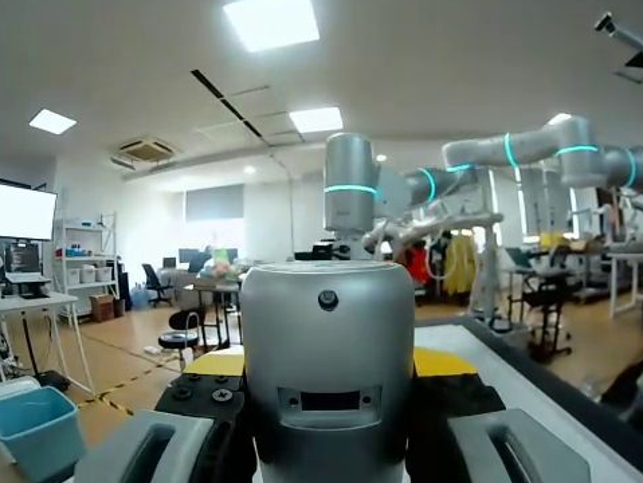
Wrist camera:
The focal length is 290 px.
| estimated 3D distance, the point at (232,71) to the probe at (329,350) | 2.74 m |
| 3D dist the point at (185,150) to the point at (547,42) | 4.85 m |
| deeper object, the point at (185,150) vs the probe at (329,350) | The point at (185,150) |
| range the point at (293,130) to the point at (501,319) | 3.36 m |
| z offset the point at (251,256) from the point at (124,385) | 3.70 m |
